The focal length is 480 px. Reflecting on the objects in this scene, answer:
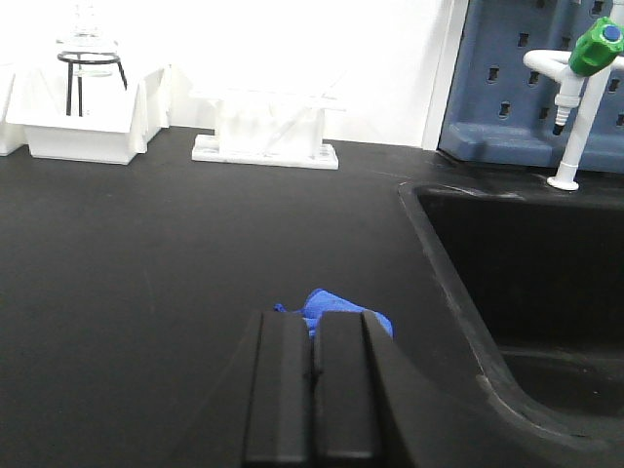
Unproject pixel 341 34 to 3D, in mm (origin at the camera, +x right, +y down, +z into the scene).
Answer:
(47, -301, 804)

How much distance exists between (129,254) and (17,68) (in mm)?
356

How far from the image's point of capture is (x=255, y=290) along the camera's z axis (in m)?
0.43

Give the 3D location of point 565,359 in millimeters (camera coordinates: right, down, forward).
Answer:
(416, 233, 812)

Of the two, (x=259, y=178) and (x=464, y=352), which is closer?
(x=464, y=352)

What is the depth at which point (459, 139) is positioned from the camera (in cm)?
79.5

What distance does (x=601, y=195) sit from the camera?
744mm

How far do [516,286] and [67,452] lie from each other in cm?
67.0

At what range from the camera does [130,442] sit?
28.4 cm

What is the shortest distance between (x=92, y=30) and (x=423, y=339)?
584 millimetres

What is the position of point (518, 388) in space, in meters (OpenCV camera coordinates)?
(0.147, 0.122, 0.353)

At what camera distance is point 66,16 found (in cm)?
77.9

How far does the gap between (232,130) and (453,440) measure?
2.257 ft

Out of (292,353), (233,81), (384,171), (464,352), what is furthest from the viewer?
(233,81)

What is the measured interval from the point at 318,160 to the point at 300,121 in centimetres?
6.4

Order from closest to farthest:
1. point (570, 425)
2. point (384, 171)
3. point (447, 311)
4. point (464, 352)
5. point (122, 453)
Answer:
point (122, 453)
point (570, 425)
point (464, 352)
point (447, 311)
point (384, 171)

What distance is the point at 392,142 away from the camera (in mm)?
889

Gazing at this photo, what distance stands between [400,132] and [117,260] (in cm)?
57.9

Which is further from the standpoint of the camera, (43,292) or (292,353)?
(43,292)

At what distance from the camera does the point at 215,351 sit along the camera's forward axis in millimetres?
359

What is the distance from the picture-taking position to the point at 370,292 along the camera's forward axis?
448mm

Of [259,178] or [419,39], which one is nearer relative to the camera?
[259,178]

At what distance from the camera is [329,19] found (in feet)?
2.60
